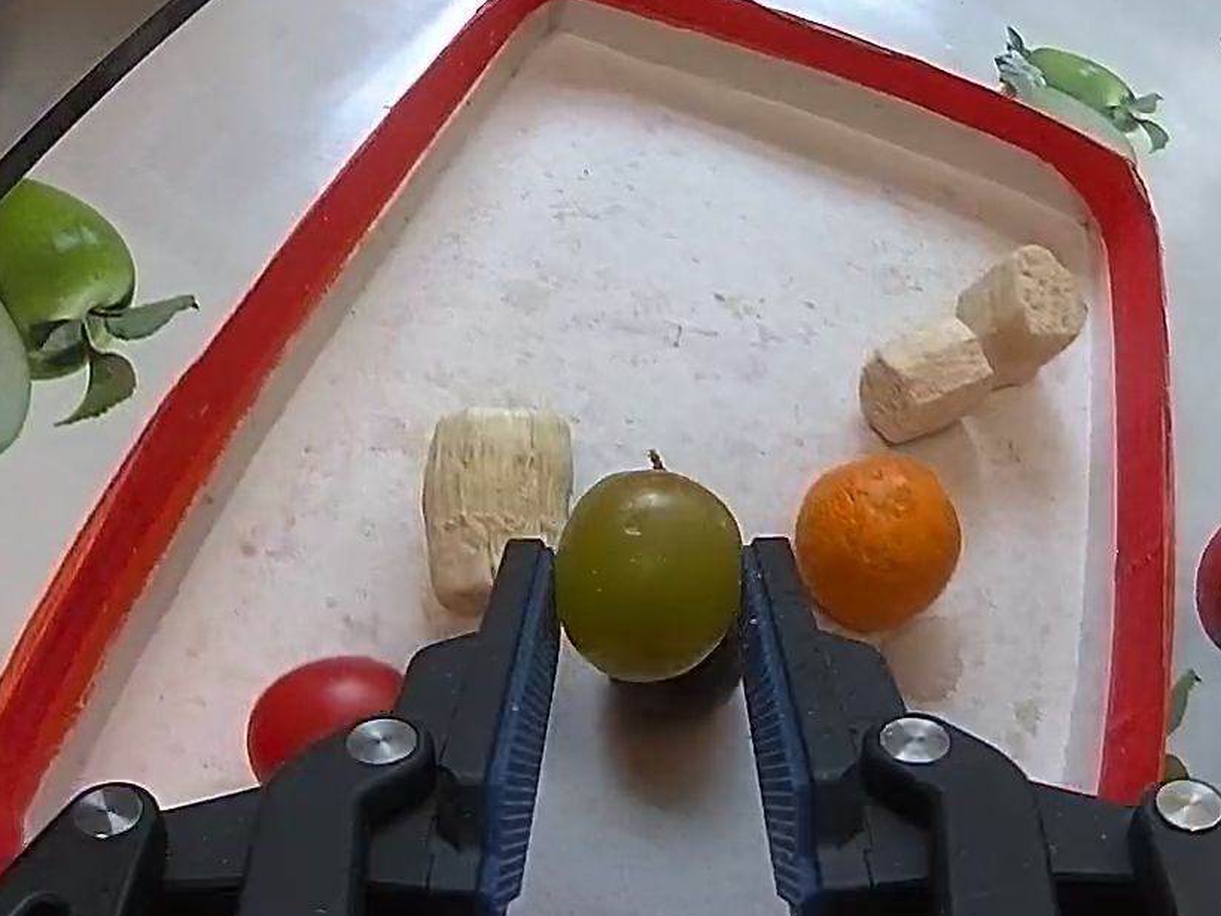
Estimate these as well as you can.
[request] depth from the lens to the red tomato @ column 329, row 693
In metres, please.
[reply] ~0.136 metres.
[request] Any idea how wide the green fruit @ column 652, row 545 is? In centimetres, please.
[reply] ~2.4 centimetres.
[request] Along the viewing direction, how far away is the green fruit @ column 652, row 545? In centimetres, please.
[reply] ~11.4 centimetres.
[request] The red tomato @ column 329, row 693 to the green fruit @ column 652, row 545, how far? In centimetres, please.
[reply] ~6.6 centimetres.
